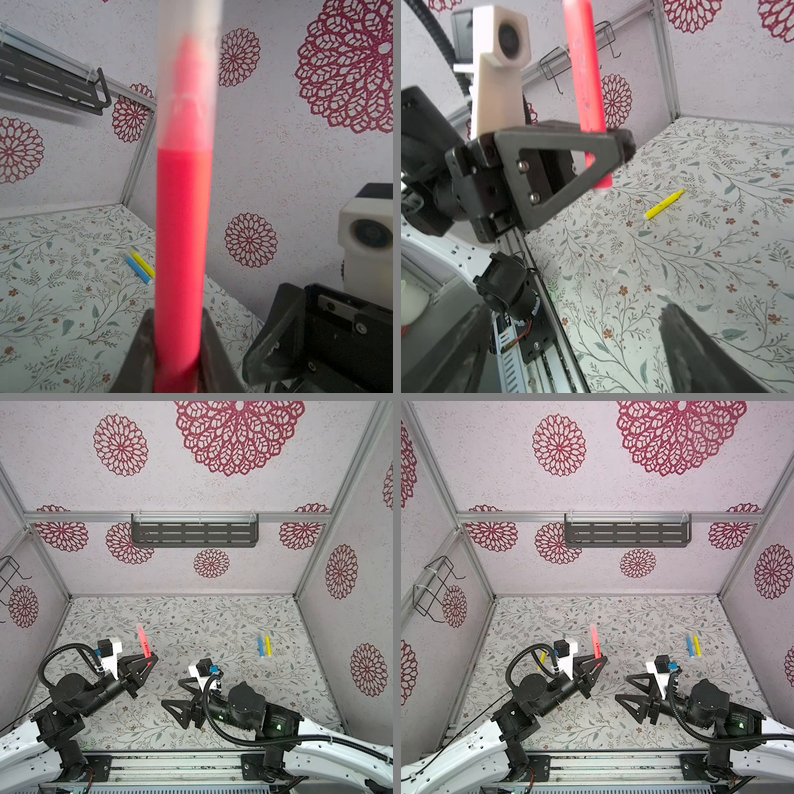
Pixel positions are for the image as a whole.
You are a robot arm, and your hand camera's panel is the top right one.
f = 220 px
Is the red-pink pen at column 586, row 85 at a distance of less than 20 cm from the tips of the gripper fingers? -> yes
